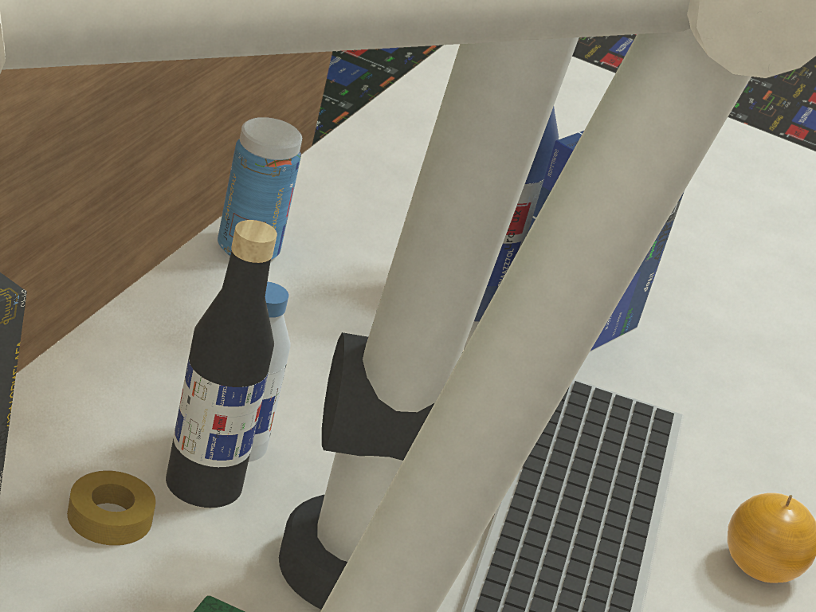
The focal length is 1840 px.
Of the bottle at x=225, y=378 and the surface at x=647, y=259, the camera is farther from the surface at x=647, y=259.
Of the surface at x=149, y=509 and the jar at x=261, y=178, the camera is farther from the jar at x=261, y=178.
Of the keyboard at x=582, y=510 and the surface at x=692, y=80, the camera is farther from the keyboard at x=582, y=510.
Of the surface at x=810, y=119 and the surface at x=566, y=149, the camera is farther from the surface at x=810, y=119.
